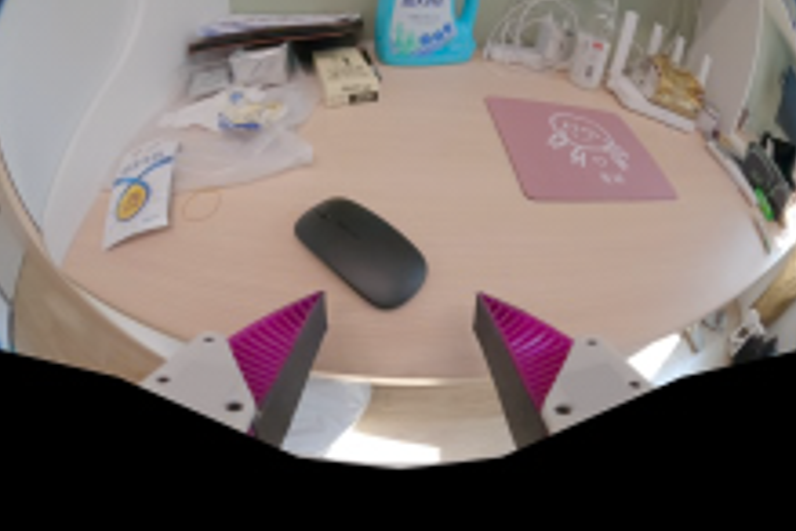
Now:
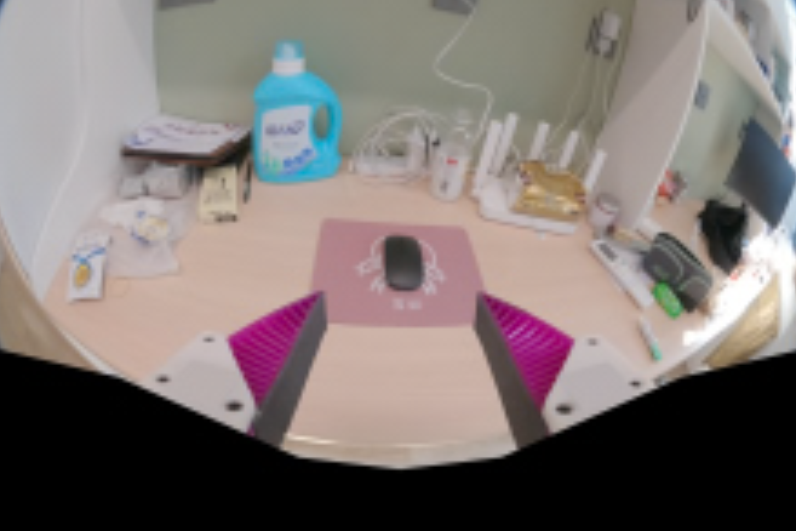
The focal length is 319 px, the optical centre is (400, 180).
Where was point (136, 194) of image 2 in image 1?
[215, 89]
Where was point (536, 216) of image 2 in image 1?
[667, 109]
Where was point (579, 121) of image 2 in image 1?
[676, 31]
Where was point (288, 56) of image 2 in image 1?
out of view
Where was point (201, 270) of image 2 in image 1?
[349, 157]
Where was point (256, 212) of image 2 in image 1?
[397, 92]
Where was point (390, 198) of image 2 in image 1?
[538, 83]
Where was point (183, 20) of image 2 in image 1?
out of view
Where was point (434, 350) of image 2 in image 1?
[653, 225]
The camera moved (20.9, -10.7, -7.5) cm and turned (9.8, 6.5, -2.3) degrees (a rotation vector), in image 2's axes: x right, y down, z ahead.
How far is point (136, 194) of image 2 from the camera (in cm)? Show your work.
Same point in image 1: (215, 89)
Lens distortion: too large to triangulate
Depth by eye ~ 47.0 cm
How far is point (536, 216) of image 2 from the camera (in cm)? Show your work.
Same point in image 1: (667, 109)
Lens distortion: too large to triangulate
Depth by eye ~ 59.3 cm
